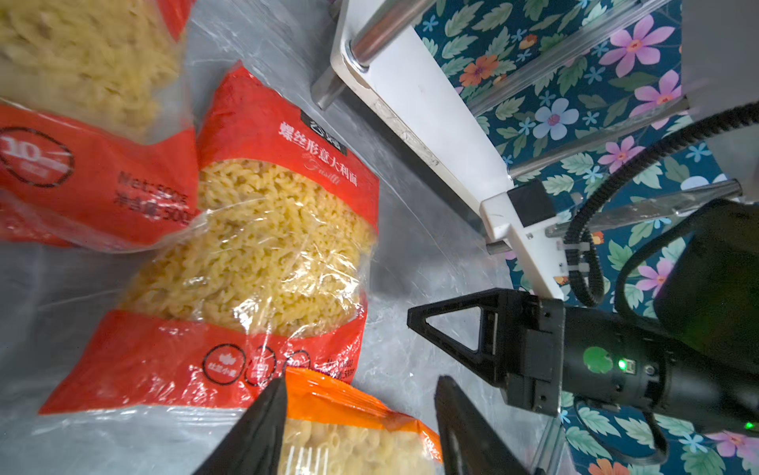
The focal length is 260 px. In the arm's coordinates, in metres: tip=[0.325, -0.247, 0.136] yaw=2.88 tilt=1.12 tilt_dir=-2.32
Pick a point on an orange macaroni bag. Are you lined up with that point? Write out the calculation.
Orange macaroni bag: at (349, 428)
Where the gripper would land, going straight down: (248, 388)
Gap right in the picture ≈ 0.072 m
Gap up in the picture ≈ -0.024 m
Picture right, in the arm's axes = (cos(yaw), sin(yaw)) = (cos(2.88), sin(2.88)) = (-0.966, 0.259)
Picture up, in the arm's axes = (-sin(yaw), cos(yaw)) = (-0.259, -0.966)
Move = gap right × picture right + gap up × picture up = 0.072 × (-0.966, 0.259) + (-0.024) × (-0.259, -0.966) = (-0.063, 0.042) m
New position = tip + move = (0.325, -0.247) + (-0.063, 0.042) = (0.262, -0.205) m
Distance to move = √((-0.063)² + 0.042²) = 0.076 m
Lined up (within 0.02 m)? 0.076 ≥ 0.02, so no
